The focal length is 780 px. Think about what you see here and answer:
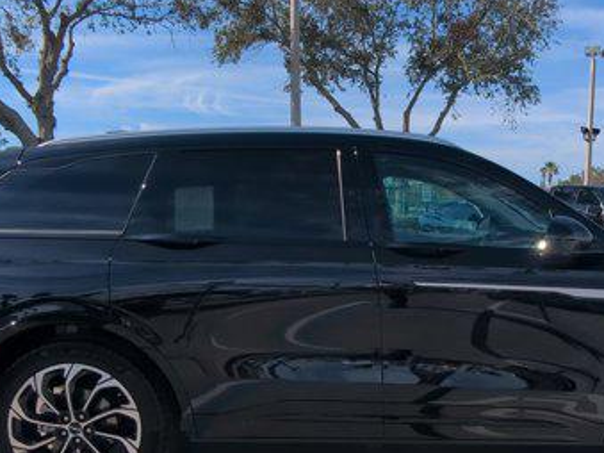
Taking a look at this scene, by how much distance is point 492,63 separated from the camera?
2174 centimetres

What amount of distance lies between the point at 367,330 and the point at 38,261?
1.60 metres

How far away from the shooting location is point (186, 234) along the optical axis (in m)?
3.85

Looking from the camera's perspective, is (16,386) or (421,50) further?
(421,50)

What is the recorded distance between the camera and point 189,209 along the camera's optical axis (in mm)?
3896

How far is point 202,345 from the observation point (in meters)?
3.72

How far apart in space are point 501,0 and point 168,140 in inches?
756

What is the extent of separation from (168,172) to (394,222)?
3.74 feet

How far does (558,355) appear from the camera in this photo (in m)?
3.56

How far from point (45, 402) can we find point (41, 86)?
627 inches

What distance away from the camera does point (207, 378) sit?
373 cm

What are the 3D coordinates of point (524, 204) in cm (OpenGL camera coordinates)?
(109, 11, -373)

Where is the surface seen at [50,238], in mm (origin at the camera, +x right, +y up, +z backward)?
(-1194, -66, -3920)

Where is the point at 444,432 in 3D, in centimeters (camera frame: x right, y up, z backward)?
(69, -100, -366)

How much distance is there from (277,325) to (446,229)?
3.07ft

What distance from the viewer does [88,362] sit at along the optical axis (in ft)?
12.5

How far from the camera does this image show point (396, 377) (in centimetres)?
362

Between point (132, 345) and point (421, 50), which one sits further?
point (421, 50)

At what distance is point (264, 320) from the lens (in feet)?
12.1

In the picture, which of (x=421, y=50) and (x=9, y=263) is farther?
(x=421, y=50)

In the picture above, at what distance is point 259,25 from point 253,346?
20.3 metres
